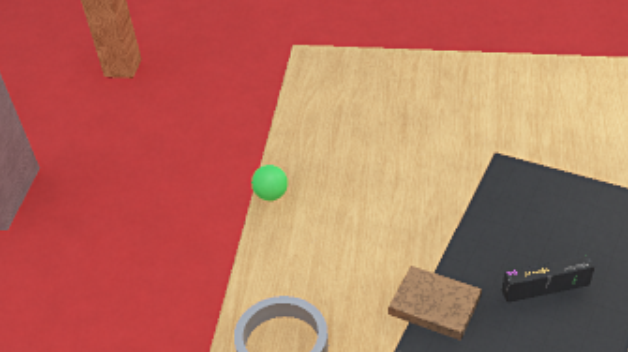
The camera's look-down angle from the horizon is 44°.
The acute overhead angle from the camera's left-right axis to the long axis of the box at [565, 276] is 12°.
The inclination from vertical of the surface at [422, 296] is 90°.
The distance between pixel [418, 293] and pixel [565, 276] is 15.1 cm.
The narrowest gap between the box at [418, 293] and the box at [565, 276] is 2.4 cm.
